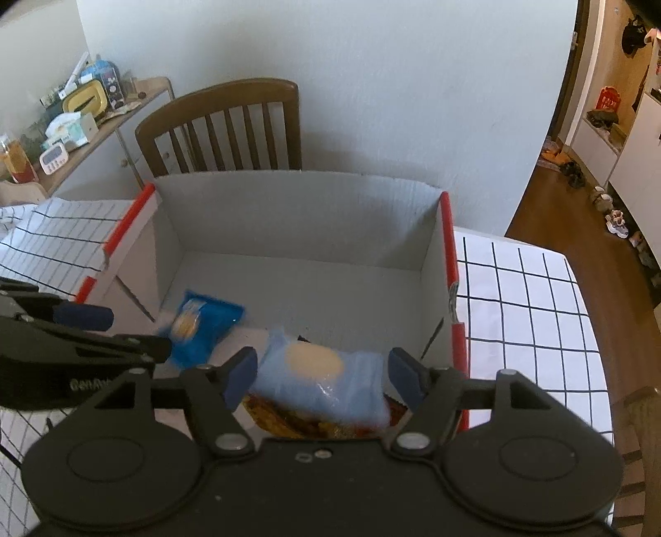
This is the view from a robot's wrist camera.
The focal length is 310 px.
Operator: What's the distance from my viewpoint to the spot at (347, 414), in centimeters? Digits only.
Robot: 12.7
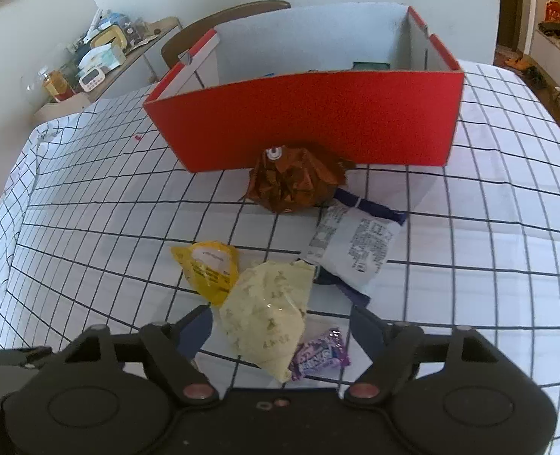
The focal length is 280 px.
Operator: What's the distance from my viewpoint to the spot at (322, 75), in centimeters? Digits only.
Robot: 17.9
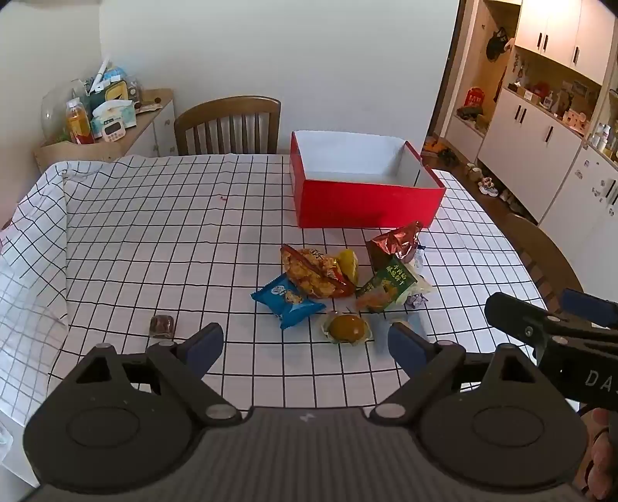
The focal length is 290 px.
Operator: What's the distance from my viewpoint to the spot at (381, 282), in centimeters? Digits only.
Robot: 41.8
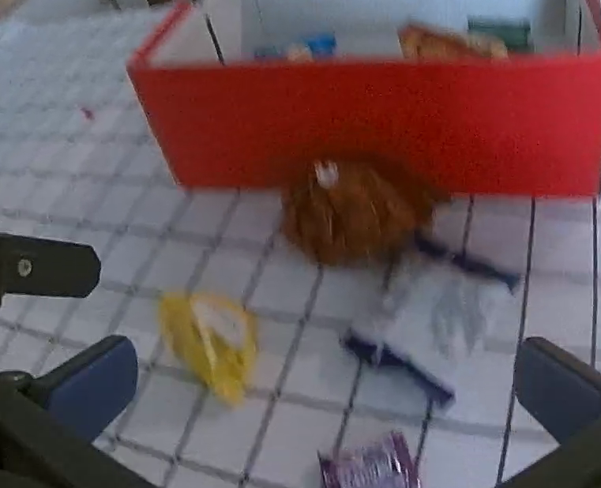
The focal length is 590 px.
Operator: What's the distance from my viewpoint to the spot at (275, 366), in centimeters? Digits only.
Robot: 30.8
